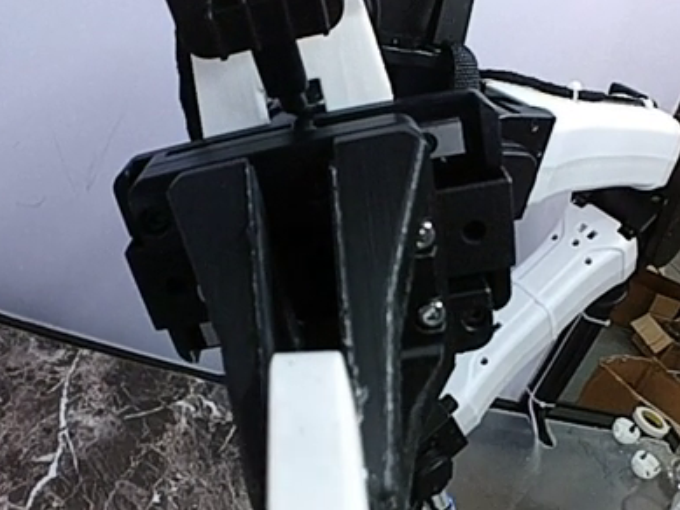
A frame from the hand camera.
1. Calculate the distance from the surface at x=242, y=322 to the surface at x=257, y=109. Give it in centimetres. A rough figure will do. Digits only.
7
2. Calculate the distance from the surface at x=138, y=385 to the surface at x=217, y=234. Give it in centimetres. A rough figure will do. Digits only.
46
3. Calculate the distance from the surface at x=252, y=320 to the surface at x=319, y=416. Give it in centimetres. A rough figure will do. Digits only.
3
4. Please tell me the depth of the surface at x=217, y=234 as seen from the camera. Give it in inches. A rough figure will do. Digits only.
5
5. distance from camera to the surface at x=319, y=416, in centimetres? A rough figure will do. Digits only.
8
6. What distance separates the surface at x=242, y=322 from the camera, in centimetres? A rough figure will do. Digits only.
10
